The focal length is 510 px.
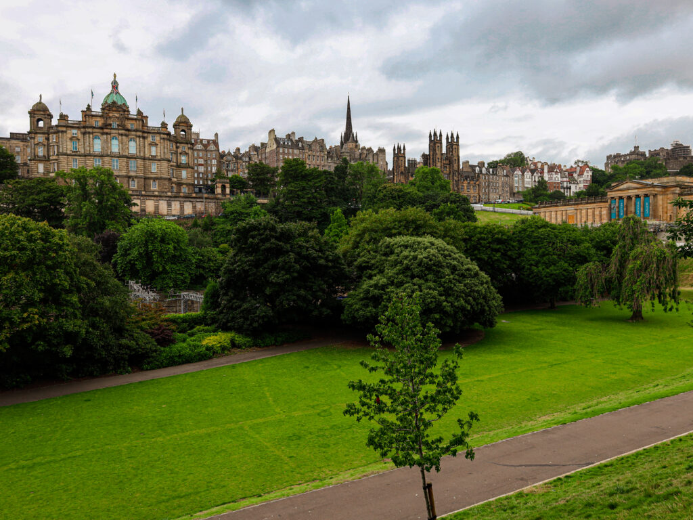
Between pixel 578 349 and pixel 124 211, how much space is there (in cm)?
5057

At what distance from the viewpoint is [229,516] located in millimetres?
12508

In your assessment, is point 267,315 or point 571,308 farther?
point 571,308

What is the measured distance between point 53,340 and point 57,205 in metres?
50.3

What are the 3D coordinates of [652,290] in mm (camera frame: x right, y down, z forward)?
(21528, 2165, 35656)

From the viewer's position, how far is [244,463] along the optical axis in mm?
15898

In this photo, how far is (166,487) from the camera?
1439 centimetres

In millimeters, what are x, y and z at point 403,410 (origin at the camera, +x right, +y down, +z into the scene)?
(1214, 3196, 10766)

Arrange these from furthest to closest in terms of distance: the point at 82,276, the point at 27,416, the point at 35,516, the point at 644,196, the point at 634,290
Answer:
the point at 644,196 > the point at 634,290 > the point at 82,276 > the point at 27,416 > the point at 35,516

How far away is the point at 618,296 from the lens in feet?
127

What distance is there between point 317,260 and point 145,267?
21.6 metres

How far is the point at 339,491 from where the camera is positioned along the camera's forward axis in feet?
43.6

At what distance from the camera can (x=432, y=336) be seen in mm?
11023

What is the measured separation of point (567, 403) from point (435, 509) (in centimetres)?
1134

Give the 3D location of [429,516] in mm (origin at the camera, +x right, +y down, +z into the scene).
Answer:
(1765, 5453, 10797)

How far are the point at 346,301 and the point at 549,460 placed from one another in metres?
19.4

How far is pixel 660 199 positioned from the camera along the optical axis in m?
77.6

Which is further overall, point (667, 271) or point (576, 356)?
point (667, 271)

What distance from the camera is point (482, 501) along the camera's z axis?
1241 cm

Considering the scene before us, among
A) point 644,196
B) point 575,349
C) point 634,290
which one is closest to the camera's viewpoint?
point 575,349

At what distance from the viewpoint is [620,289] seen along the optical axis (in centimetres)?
3847

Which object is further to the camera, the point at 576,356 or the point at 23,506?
the point at 576,356

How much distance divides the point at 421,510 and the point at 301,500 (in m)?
3.07
